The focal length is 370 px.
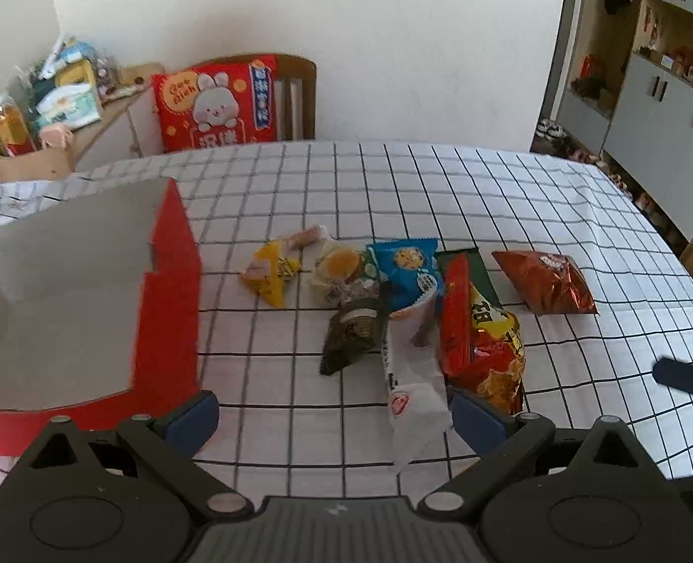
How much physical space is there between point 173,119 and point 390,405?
985 mm

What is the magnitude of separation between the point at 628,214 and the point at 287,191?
53.1 cm

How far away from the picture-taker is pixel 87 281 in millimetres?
330

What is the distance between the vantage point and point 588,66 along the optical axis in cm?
205.6

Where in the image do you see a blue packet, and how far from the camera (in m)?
(409, 273), 0.312 m

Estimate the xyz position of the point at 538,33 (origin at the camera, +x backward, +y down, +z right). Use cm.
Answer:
(-88.9, -82.5, 63.1)

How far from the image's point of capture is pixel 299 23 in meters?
0.873

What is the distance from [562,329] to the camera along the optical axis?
0.312 metres

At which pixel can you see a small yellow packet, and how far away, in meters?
[271, 273], 0.317 meters

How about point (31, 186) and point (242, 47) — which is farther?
point (242, 47)

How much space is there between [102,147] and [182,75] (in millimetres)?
366

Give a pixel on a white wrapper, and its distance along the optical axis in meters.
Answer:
[414, 390], 0.214 meters

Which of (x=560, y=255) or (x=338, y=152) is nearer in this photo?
(x=560, y=255)

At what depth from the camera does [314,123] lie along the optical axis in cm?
103.9

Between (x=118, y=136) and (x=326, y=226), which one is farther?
(x=118, y=136)

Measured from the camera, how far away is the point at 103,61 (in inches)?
29.27

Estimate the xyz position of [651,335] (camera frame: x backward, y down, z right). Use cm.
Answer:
(-30.7, 5.4, 34.4)

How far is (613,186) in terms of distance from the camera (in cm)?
52.3

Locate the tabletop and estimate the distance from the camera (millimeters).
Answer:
(513, 198), 461 millimeters

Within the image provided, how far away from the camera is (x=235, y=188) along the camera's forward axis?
18.02 inches

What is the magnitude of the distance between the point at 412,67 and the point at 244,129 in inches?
21.49
